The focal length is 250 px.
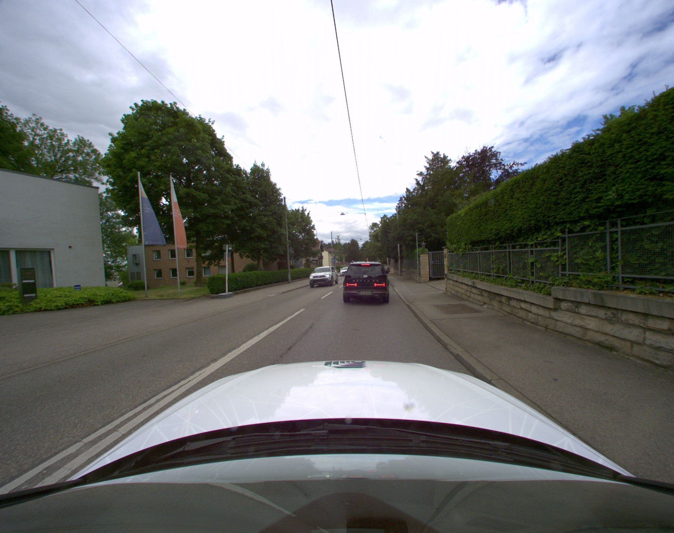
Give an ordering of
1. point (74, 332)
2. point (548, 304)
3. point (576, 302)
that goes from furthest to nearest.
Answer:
point (74, 332) > point (548, 304) > point (576, 302)

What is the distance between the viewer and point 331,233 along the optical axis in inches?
2139

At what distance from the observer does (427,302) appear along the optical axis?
9.31 m

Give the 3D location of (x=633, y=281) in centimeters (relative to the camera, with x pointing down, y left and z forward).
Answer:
(22, -396, 342)

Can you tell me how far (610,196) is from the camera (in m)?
3.47

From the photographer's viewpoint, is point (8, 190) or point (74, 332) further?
point (8, 190)

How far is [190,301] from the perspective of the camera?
13.7 m

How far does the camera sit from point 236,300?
13.7 meters

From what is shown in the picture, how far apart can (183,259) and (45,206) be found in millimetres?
25719

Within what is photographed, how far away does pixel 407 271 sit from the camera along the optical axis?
25.9m

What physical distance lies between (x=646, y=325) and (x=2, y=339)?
44.4 ft

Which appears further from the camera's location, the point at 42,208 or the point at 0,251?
the point at 42,208

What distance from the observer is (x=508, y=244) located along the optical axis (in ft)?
20.1

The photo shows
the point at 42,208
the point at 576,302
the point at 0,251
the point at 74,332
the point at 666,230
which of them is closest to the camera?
the point at 666,230

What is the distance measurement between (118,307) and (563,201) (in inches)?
637

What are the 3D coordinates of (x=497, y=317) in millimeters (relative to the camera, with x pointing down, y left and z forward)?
(1253, -3726, 6054)

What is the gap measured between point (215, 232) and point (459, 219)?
83.9ft

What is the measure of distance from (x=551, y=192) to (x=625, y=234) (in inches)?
50.4

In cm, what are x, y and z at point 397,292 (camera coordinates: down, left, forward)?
(151, -308, 1400)

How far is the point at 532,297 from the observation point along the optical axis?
5.05 meters

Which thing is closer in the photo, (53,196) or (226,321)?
(226,321)

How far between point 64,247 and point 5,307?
8.20 m

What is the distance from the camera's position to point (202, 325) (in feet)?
24.4
